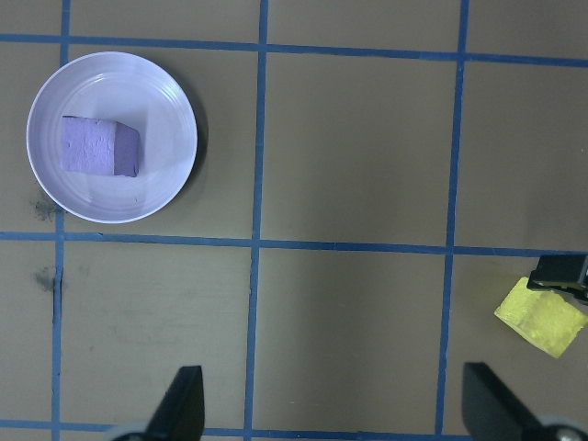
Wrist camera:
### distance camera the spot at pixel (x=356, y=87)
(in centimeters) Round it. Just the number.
52

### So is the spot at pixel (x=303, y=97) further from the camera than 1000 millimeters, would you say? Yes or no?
no

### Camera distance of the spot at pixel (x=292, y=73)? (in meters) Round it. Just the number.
0.52

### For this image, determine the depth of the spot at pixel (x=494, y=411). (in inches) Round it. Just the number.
5

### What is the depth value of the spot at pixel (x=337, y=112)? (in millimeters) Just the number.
520

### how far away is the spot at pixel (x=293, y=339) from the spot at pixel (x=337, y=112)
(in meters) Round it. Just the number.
0.29

